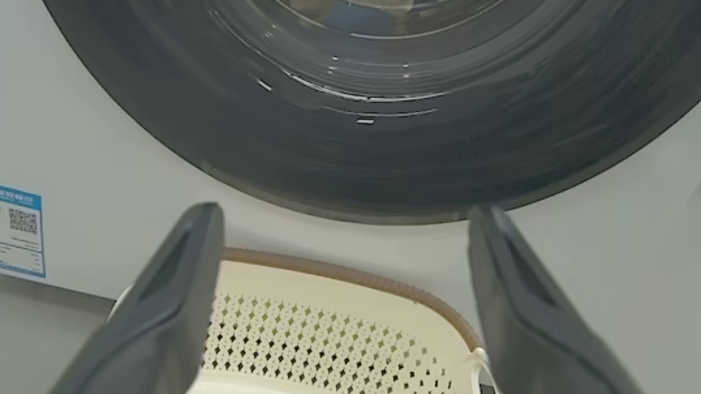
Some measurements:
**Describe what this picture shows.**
Two grey gripper fingers reach towards a cream basket with small holes, in front of a white washing machine with a large dark round door.

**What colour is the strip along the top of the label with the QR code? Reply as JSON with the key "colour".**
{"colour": "blue"}

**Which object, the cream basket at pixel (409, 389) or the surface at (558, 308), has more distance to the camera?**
The cream basket at pixel (409, 389).

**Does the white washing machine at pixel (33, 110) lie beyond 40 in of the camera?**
No.

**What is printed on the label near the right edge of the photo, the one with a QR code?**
The QR-code label is near the left edge.

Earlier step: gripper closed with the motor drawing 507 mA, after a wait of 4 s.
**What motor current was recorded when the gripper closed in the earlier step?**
507 mA

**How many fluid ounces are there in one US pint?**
One US pint is 16 US fluid ounces.

